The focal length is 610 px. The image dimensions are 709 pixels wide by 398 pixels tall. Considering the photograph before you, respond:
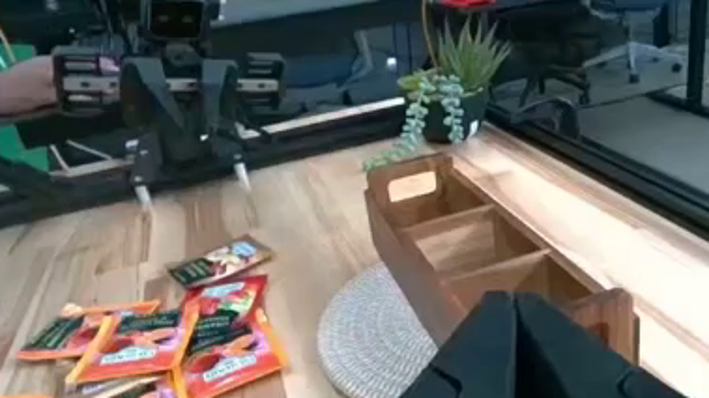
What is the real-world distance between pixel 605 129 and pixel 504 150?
8.888 feet

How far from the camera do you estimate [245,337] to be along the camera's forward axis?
0.420 meters

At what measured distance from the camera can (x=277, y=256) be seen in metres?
0.531

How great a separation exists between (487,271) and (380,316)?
0.099 metres

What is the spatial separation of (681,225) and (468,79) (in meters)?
0.328

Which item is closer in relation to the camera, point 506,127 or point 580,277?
point 580,277

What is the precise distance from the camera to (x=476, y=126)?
72.6cm

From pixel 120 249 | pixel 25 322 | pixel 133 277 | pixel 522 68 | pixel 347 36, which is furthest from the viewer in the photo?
pixel 522 68

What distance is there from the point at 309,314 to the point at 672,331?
0.243 metres

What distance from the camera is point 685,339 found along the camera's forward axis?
12.91 inches

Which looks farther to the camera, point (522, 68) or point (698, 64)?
point (522, 68)

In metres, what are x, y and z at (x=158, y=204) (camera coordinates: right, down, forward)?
(-0.208, 0.007, 0.705)

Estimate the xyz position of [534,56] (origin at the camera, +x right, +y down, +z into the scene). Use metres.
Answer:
(1.058, -0.837, 3.439)

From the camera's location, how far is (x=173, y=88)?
0.552 meters

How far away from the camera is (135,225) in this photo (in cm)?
65.8

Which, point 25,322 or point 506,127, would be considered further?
point 506,127

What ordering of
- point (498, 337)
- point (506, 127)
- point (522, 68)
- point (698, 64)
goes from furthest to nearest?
point (522, 68)
point (698, 64)
point (506, 127)
point (498, 337)

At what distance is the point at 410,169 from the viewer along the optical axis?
1.525 ft

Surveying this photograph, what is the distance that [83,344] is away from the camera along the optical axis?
1.499ft

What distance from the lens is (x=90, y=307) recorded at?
1.690 ft

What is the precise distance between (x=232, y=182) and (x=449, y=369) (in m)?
0.673

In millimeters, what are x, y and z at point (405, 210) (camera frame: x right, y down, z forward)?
(41, 9, 474)

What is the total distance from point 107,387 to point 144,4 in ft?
0.999
